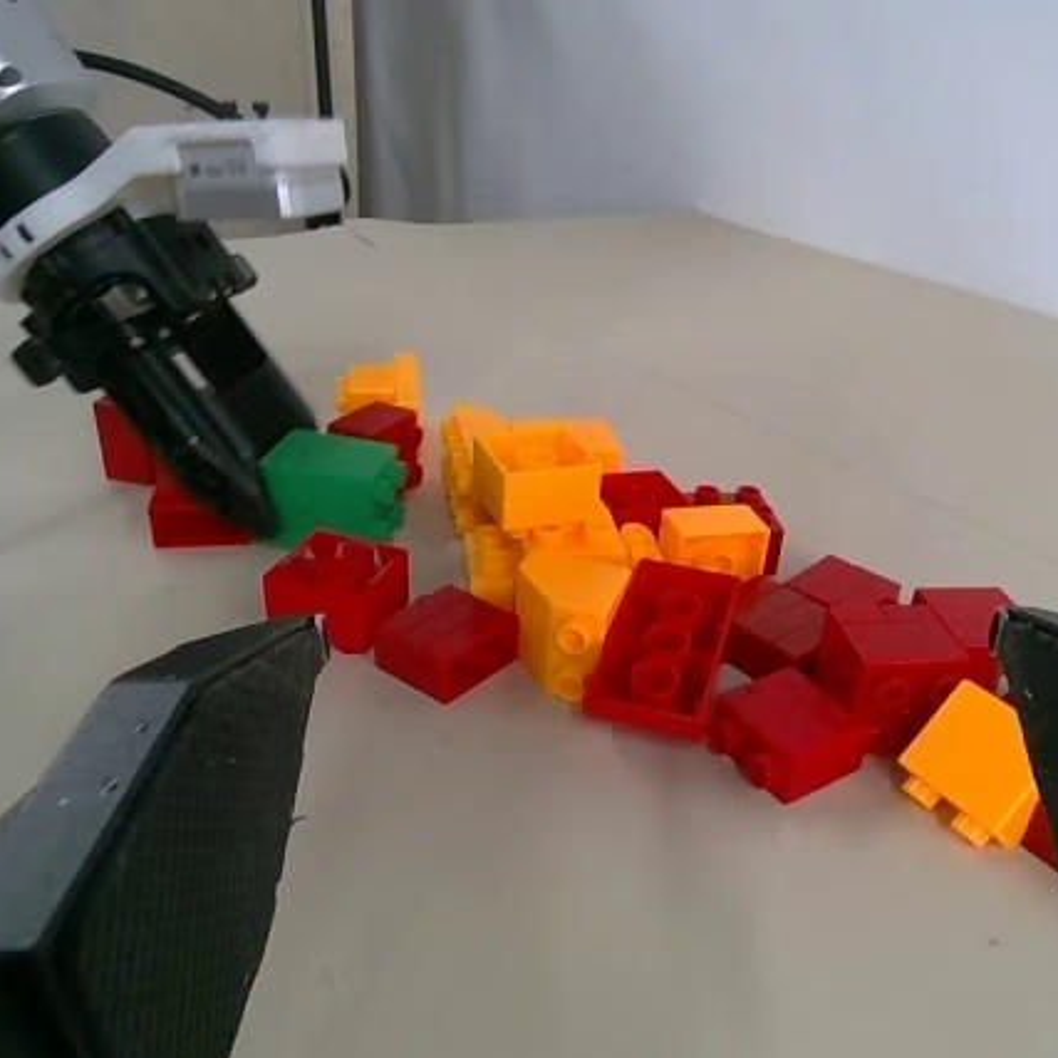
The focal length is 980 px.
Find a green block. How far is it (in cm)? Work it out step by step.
Pixel: (330, 481)
Endpoints: (268, 490), (404, 479)
Apparent size = sqrt((404 - 268)^2 + (490 - 479)^2) = 136 px
Physical size: about 4.3 cm
Depth = focal length * physical size / apparent size = 980 * 4.3 / 136 = 31.0 cm
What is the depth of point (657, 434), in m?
0.457
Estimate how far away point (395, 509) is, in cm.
33.7
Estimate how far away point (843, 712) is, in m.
0.261
